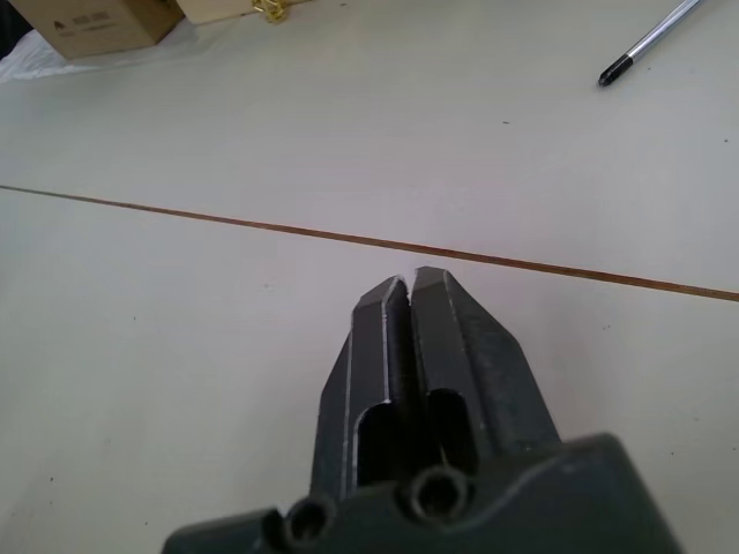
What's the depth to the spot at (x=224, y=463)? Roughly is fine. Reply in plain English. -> Somewhere near 14 centimetres.
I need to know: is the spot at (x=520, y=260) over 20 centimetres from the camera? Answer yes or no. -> No.
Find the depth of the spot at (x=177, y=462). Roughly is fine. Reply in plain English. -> Somewhere near 15 centimetres.
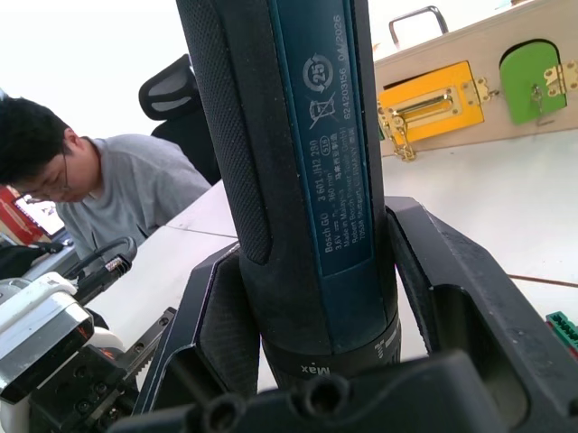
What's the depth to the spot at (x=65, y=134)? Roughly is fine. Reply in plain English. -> Somewhere near 82 centimetres.
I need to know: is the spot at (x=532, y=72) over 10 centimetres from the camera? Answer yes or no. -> Yes.
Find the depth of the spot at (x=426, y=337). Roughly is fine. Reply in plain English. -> Somewhere near 6 centimetres.
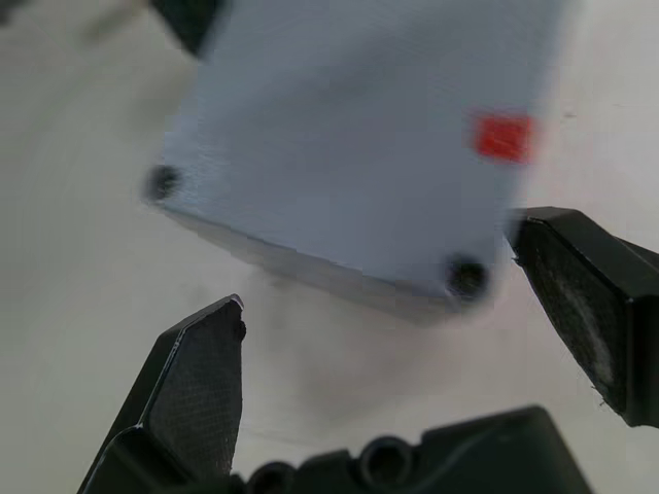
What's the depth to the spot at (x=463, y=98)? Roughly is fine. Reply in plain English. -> Somewhere near 8 centimetres.
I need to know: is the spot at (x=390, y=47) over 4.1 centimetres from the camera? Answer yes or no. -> Yes.
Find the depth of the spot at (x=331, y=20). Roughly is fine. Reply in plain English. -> Somewhere near 8 centimetres.
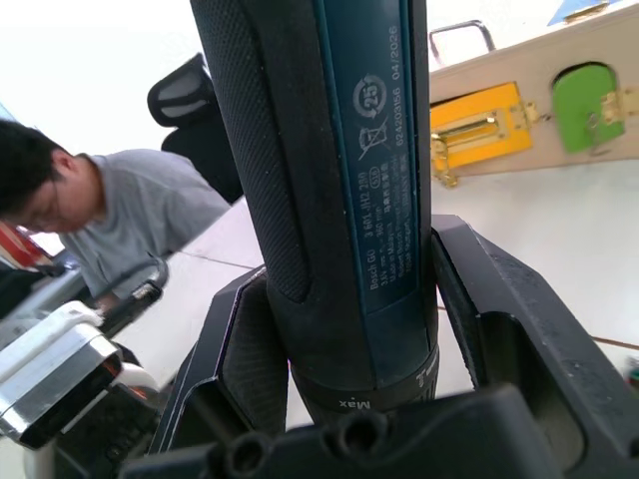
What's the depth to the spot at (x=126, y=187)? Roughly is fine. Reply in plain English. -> Somewhere near 88 centimetres.
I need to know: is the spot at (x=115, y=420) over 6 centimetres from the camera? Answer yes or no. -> Yes.
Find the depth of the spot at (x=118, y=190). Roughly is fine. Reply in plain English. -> Somewhere near 88 centimetres.
